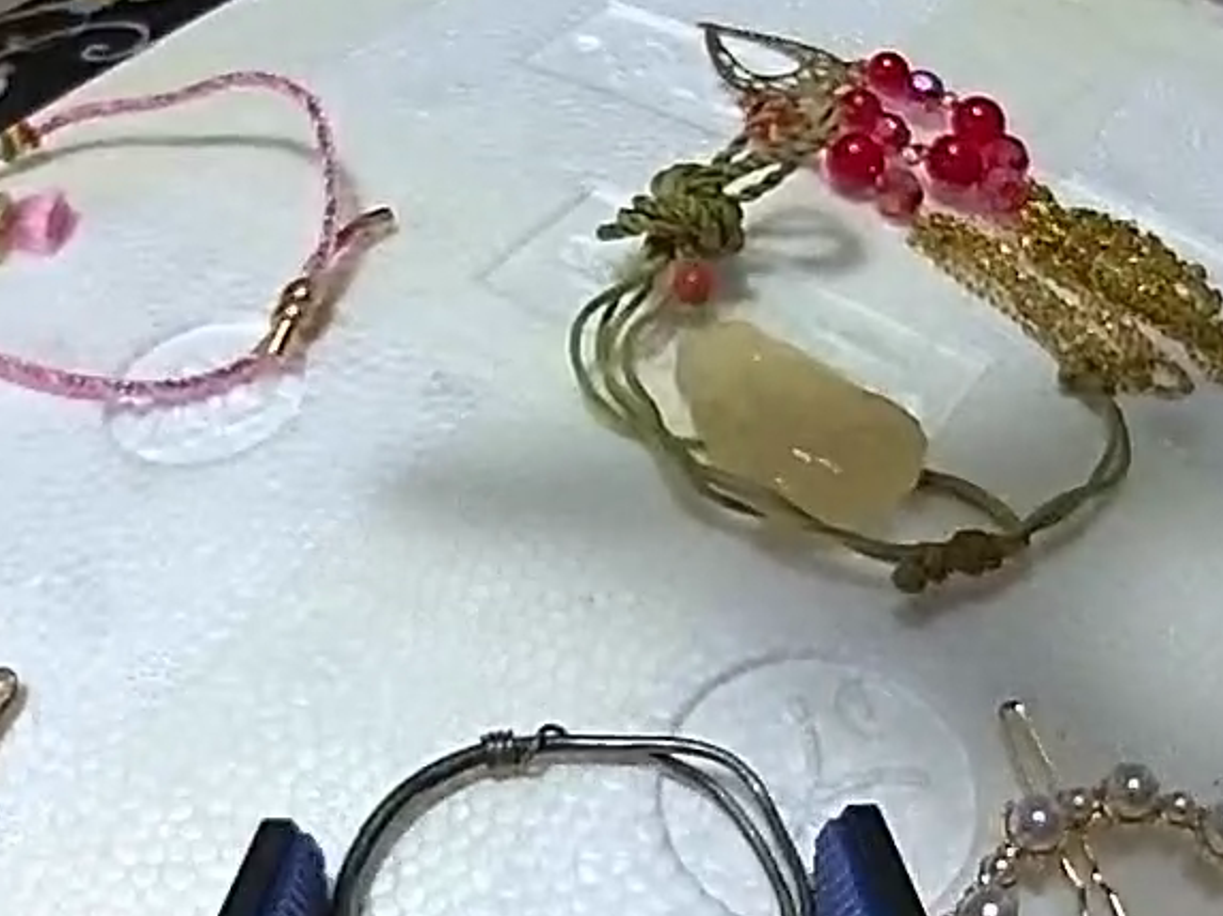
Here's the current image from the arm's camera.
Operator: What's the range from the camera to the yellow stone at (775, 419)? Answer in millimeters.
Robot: 161 mm
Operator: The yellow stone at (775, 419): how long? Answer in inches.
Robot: 1.4 in
